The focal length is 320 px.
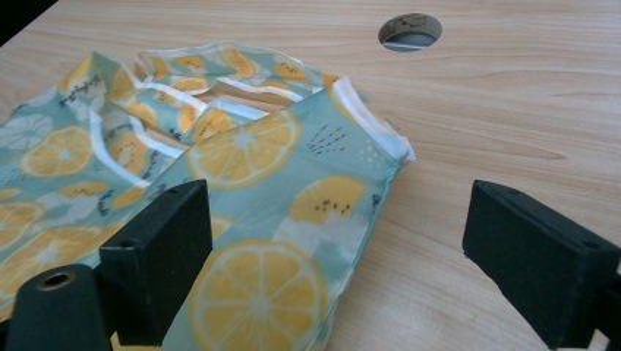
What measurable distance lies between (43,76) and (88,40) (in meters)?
0.069

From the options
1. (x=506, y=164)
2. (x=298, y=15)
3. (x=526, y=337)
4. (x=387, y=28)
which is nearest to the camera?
(x=526, y=337)

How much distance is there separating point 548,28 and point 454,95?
9.0 centimetres

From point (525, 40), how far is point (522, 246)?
217 mm

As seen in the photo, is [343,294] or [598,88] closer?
[343,294]

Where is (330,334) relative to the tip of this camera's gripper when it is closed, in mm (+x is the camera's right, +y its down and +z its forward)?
(1, 71, 42)

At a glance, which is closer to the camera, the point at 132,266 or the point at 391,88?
the point at 132,266

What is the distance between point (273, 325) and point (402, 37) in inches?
9.29

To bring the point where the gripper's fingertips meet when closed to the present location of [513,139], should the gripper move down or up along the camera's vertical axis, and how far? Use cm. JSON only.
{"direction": "up", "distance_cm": 2.8}

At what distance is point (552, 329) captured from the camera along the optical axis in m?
0.067

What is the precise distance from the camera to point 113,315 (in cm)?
6.7

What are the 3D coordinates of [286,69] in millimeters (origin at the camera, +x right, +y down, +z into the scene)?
(-19, -86, 258)

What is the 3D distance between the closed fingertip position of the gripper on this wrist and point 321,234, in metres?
0.053

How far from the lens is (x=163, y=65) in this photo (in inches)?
11.82

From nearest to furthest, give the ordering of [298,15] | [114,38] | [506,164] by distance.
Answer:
1. [506,164]
2. [298,15]
3. [114,38]

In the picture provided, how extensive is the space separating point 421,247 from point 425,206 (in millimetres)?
24

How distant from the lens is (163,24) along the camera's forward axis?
0.371m

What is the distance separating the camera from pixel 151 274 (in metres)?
0.067

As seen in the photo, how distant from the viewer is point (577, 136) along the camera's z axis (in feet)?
0.589

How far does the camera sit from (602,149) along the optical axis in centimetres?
17.2

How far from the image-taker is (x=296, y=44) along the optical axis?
0.948ft

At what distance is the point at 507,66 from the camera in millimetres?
218

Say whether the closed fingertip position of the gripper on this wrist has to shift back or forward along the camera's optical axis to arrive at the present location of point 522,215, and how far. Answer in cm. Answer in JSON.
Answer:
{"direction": "back", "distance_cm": 3.8}

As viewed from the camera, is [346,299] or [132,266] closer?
[132,266]

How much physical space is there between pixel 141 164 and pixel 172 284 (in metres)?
0.202

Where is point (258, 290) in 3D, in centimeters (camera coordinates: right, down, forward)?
(-2.3, 5.2, 14.3)

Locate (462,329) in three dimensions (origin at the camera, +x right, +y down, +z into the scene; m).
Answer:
(0.070, 0.071, 0.145)
